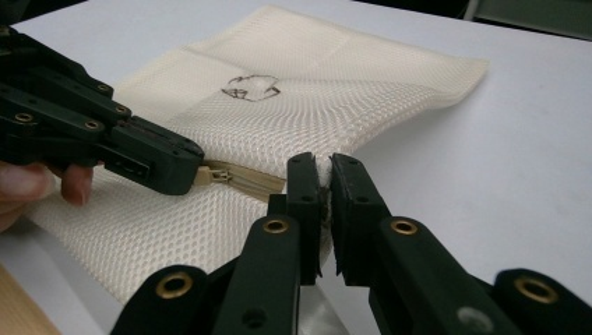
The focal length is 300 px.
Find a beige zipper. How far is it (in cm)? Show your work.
Position in the image: (245, 180)
Opposite edges: (237, 191), (243, 166)
Apparent size = √((243 - 237)² + (191 - 166)²) = 26 px
Real size ≈ 1.3 cm
Distance = focal length · real size / apparent size = 300 · 1.3 / 26 = 15.0 cm
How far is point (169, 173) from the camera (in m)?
0.129
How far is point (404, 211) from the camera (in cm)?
19.8
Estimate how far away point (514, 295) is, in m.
0.055
